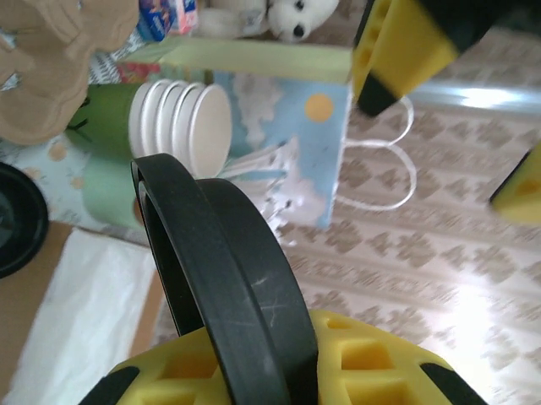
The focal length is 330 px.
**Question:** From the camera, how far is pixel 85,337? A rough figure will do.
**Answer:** 353 millimetres

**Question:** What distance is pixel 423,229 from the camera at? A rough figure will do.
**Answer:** 636 millimetres

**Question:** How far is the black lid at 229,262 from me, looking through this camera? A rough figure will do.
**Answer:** 54 millimetres

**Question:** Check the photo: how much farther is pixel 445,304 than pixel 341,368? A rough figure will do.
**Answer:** 516 millimetres

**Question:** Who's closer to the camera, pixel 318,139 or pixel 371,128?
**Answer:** pixel 318,139

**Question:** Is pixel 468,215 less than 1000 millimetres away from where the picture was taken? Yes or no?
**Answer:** yes

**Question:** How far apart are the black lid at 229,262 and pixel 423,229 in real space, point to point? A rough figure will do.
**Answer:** 656 millimetres

